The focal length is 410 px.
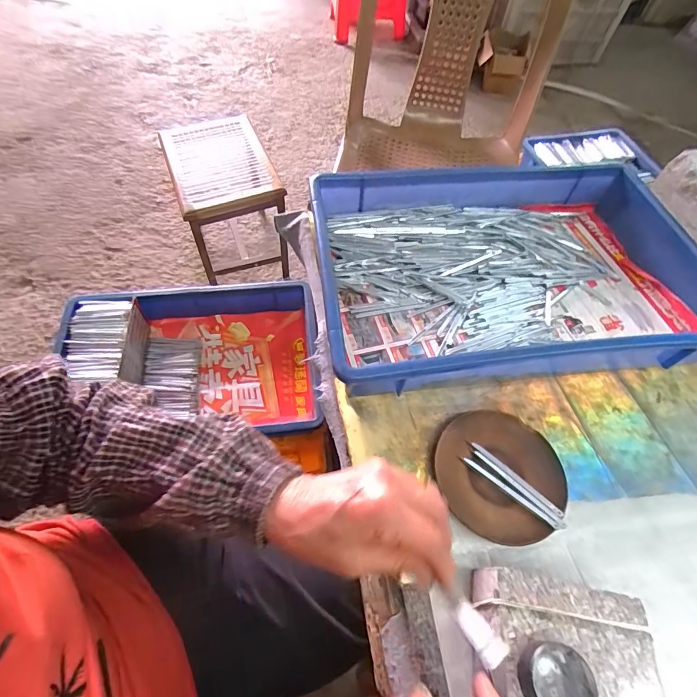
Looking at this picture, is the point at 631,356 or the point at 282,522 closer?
the point at 282,522

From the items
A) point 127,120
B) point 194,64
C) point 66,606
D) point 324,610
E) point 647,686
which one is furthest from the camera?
point 194,64

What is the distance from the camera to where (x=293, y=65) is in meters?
1.669

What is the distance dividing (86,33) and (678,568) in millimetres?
2717

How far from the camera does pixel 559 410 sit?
17.04 inches

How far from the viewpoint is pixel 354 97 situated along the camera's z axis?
818 millimetres

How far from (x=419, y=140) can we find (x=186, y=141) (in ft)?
1.966

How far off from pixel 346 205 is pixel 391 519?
15.73 inches

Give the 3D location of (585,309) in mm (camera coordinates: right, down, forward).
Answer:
(285, -48, 502)

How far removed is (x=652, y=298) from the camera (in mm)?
517

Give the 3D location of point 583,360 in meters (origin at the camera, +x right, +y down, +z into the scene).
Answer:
(0.231, 0.011, 0.413)

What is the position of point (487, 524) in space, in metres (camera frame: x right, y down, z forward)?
(0.118, 0.150, 0.361)

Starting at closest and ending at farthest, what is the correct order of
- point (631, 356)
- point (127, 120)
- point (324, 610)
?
point (324, 610)
point (631, 356)
point (127, 120)

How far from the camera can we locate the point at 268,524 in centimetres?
26.4

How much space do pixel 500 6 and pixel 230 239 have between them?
4.625ft

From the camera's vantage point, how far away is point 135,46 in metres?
1.730

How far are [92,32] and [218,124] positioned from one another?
150.0 centimetres

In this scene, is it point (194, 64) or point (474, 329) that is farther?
point (194, 64)

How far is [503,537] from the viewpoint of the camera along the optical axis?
1.170 feet

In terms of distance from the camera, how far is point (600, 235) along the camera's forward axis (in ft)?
1.865

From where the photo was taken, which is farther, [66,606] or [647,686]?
[647,686]

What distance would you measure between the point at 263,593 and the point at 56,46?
257.4 centimetres

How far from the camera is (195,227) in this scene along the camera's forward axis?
93.1 centimetres
